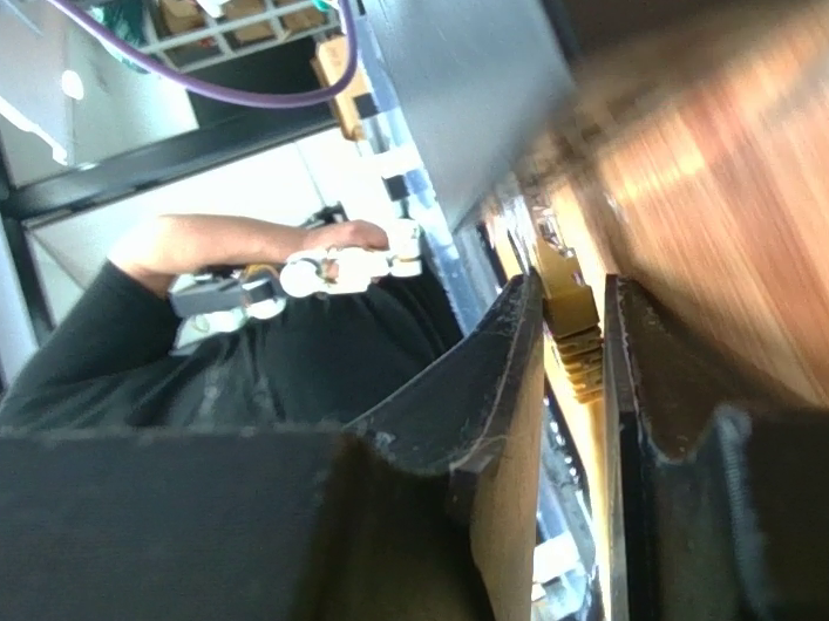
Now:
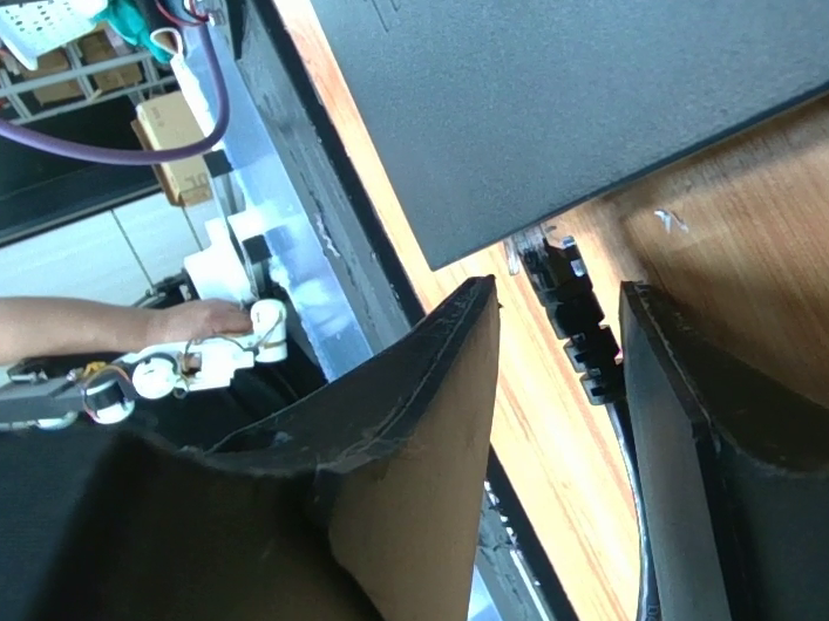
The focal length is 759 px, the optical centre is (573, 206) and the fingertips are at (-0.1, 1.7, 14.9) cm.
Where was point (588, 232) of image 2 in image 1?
[575, 209]
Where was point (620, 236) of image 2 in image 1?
[592, 216]
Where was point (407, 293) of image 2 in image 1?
[488, 244]
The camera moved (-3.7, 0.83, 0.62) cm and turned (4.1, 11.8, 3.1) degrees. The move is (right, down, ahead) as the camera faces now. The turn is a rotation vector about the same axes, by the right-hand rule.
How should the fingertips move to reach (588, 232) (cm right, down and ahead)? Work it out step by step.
Match in image 1: (575, 209)
Lens distortion: small
Without the rotation = (575, 209) rotated by (-4.1, -11.8, -3.1) degrees = (418, 268)
Parallax in x = 418 - 588 = -170 px
Pixels from centre = 418 - 573 = -155 px
Depth = (focal length * move right - pixels from centre * move ahead) / parallax = (759 * (-3.7) - (-155) * 0.62) / (-170) = (-2808.3 - (-96.1)) / (-170) = -2712.2 / (-170) = 16.0 cm
Right of the camera = (x - centre x) * depth / focal length = (588 - 573) * 16.0 / 759 = 0.3 cm
Down from the camera = (y - centre y) * depth / focal length = (232 - 206) * 16.0 / 759 = 0.5 cm
From the fingertips = (right, down, depth) - fingertips = (0.3, 0.5, 16.0) - (-0.1, 1.7, 14.9) = (0.4, -1.2, 1.1) cm
Between the fingers? maybe
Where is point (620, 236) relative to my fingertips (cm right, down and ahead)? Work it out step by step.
Match in image 1: (592, 216)
Lens distortion: small
Without the rotation = (592, 216) rotated by (-4.1, -11.8, -3.1) degrees = (436, 274)
Parallax in x = 436 - 620 = -184 px
Pixels from centre = 436 - 573 = -137 px
Depth = (focal length * move right - pixels from centre * move ahead) / parallax = (759 * (-3.7) - (-137) * 0.62) / (-184) = (-2808.3 - (-84.94)) / (-184) = -2723.36 / (-184) = 14.8 cm
Right of the camera = (x - centre x) * depth / focal length = (620 - 573) * 14.8 / 759 = 0.9 cm
Down from the camera = (y - centre y) * depth / focal length = (236 - 206) * 14.8 / 759 = 0.6 cm
From the fingertips = (right, down, depth) - fingertips = (0.9, 0.6, 14.8) - (-0.1, 1.7, 14.9) = (1.0, -1.1, -0.1) cm
Between the fingers? maybe
